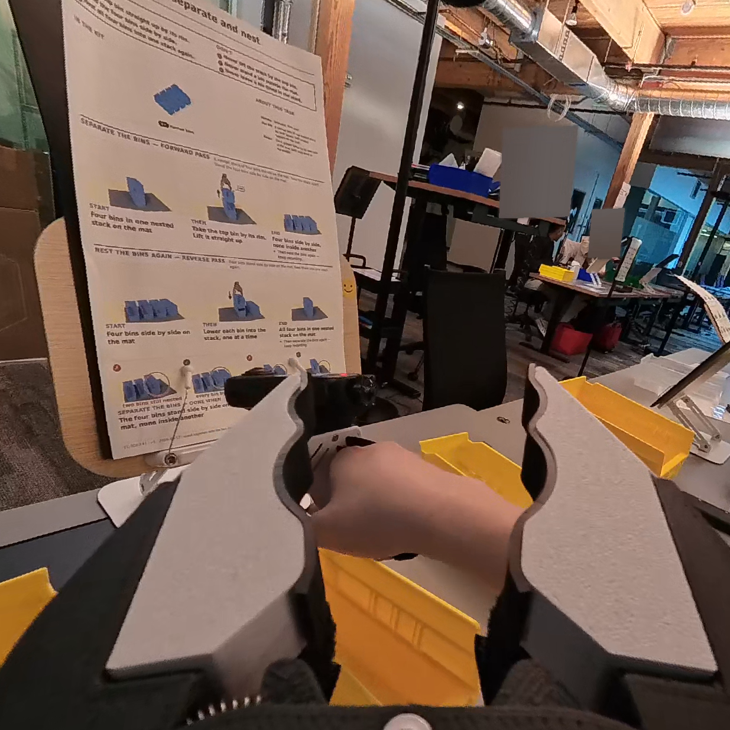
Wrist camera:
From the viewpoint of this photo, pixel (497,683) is 12.2 in away.
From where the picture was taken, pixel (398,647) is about 14.4 in away.
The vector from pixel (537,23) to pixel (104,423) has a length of 210.1 in.
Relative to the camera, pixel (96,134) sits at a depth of 18.0 in.
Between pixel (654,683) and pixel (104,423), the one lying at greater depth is pixel (104,423).
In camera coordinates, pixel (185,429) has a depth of 19.7 in.
